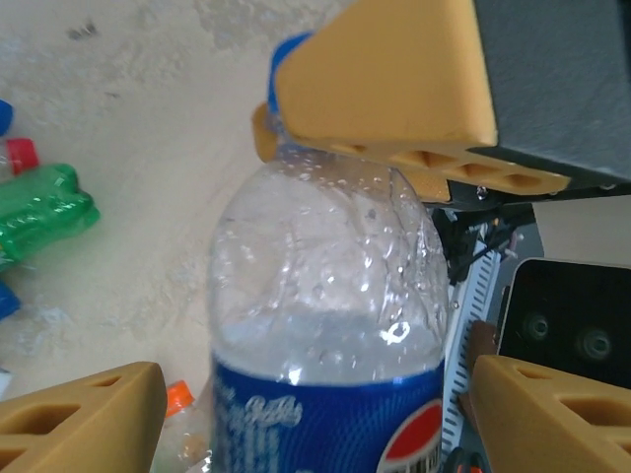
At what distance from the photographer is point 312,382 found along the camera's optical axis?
0.070 m

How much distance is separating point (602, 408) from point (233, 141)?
15.73 inches

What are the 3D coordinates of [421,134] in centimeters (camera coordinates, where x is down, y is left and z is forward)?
(-1.7, -1.9, 6.7)

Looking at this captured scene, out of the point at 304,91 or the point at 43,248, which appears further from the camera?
the point at 43,248

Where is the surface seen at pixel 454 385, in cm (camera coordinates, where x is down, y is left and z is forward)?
(17.9, -16.8, 45.0)

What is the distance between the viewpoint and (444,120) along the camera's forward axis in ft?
0.212

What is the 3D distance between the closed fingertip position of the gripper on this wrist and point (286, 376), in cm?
2.4

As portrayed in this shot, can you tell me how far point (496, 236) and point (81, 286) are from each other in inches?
19.97

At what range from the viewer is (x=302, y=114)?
78mm

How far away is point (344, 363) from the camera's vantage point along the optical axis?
7.2 cm

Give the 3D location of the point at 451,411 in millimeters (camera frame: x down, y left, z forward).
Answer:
(204, -160, 439)

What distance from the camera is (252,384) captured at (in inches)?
2.86

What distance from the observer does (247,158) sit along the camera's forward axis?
422mm

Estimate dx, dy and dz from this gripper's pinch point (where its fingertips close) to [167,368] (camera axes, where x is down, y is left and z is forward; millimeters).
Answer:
(85, 129, 246)

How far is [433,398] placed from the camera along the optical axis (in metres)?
0.079

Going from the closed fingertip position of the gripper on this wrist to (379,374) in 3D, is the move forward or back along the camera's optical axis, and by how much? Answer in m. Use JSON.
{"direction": "back", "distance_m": 0.021}

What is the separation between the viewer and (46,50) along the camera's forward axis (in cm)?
36.8

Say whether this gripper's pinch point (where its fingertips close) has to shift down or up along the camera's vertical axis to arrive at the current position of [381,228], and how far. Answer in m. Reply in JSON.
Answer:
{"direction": "up", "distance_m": 0.036}

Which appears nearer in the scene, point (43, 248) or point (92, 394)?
point (92, 394)

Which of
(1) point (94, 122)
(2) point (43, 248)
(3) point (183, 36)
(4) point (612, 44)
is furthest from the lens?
(3) point (183, 36)

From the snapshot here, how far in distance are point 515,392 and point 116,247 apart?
35.0 centimetres

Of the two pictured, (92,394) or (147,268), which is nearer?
(92,394)

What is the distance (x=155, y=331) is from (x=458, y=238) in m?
0.369

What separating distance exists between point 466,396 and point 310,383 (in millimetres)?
444

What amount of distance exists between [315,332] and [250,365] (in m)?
0.014

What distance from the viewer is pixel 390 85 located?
0.225 feet

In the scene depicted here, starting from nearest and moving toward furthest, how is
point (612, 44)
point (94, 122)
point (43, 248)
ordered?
point (612, 44)
point (43, 248)
point (94, 122)
